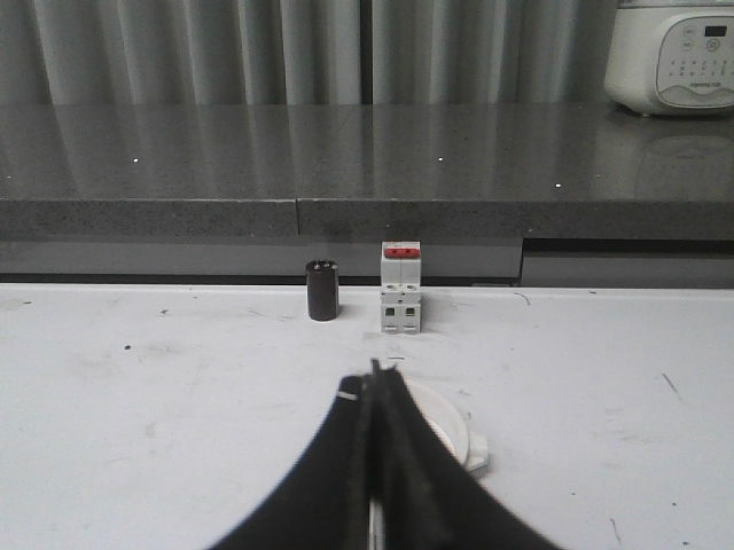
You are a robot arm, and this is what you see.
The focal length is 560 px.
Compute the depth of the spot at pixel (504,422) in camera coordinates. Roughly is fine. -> 16 in
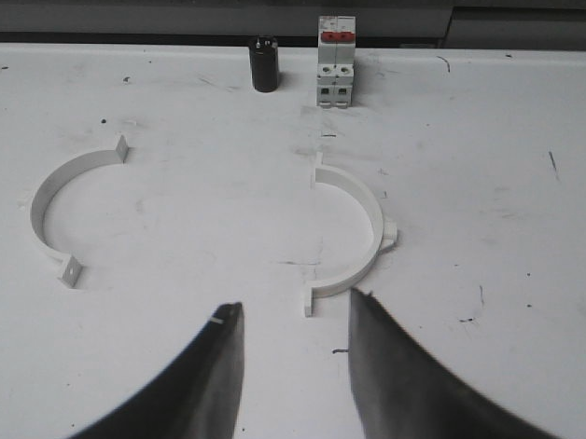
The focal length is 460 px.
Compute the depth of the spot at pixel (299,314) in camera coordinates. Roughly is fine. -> 14 in
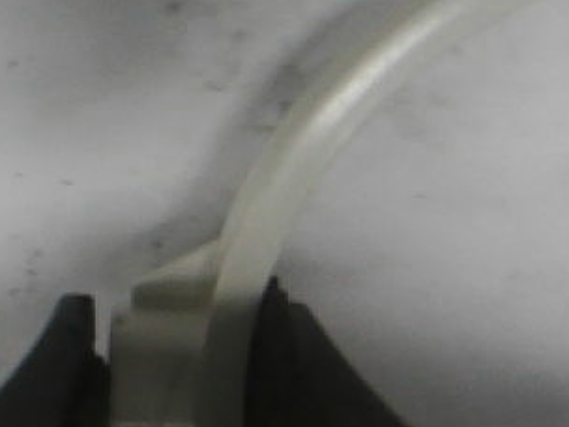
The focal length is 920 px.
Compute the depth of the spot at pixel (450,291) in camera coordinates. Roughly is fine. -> 6 in
